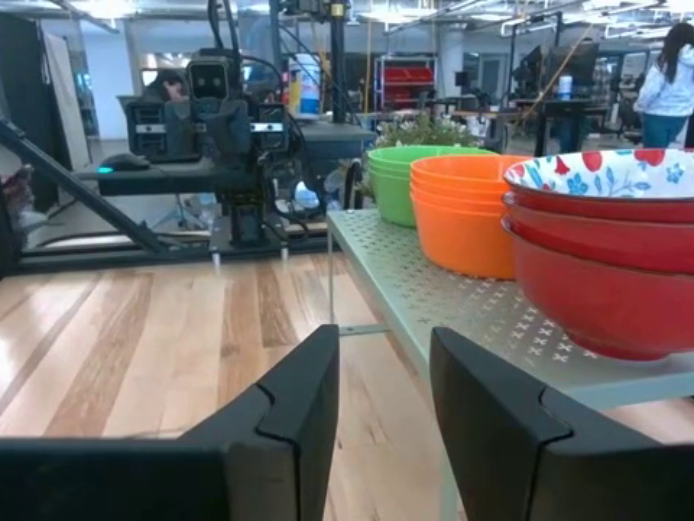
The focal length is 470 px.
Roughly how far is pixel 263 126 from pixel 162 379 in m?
0.312

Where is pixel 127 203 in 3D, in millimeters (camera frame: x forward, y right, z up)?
(1223, -579, 151)

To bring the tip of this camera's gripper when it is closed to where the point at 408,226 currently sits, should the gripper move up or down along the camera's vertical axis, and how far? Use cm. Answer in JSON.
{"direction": "up", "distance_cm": 4.9}

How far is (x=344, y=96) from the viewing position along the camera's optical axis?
63.15 inches

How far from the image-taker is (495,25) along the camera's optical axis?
159.13 inches

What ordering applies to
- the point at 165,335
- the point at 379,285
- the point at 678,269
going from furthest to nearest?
the point at 165,335
the point at 379,285
the point at 678,269

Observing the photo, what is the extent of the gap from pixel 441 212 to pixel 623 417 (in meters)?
0.243

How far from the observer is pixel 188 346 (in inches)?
19.37

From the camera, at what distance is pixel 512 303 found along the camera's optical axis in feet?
0.907

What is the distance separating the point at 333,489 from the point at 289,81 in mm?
1501

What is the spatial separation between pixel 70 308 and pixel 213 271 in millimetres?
194

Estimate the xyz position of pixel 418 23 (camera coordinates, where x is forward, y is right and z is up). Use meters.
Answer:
(4.043, 0.613, 2.038)

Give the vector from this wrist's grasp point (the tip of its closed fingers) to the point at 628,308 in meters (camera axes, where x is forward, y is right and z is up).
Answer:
(0.072, 0.100, 0.001)

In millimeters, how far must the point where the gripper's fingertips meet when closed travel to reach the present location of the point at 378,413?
301

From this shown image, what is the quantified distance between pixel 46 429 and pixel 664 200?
43.6 centimetres

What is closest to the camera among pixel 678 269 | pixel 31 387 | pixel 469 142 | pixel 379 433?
pixel 678 269

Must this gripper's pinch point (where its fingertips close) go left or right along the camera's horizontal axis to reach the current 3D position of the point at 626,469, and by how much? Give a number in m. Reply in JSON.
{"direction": "right", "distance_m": 0.018}

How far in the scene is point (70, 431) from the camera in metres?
0.366

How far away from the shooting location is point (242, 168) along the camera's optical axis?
0.699 meters

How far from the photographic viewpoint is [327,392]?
81 millimetres

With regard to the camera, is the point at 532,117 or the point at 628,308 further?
the point at 532,117

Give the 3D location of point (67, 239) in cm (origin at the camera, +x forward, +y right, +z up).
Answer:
(80.0, -48.7, 3.6)

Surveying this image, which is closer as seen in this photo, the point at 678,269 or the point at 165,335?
the point at 678,269

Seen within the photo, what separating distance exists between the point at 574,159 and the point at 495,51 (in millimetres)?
4396

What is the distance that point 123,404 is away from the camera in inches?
15.65

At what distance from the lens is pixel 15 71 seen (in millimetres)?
2767

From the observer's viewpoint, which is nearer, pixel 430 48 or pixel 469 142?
pixel 469 142
